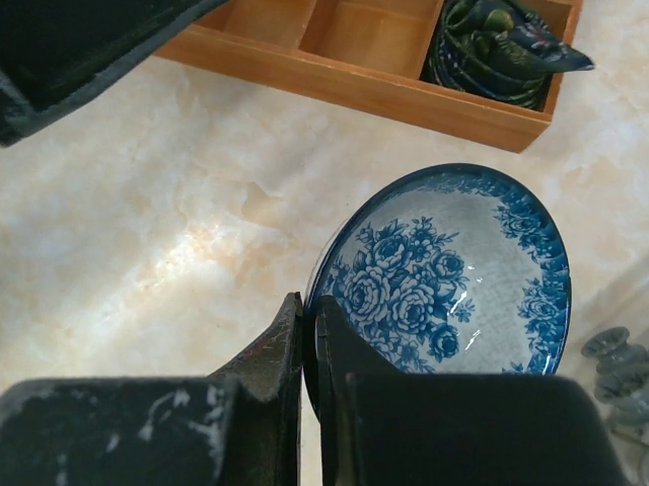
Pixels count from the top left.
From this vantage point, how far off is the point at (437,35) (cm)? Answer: It's about 26.0 cm away.
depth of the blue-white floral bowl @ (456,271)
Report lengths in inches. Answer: The camera is 6.7 in from the blue-white floral bowl @ (456,271).
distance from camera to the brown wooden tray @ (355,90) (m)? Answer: Approximately 0.282 m.
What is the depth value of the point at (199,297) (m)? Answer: Around 0.293 m.
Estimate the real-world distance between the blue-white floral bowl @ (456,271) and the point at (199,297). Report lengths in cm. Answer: The distance is about 19.5 cm.
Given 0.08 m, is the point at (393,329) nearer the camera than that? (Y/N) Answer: N
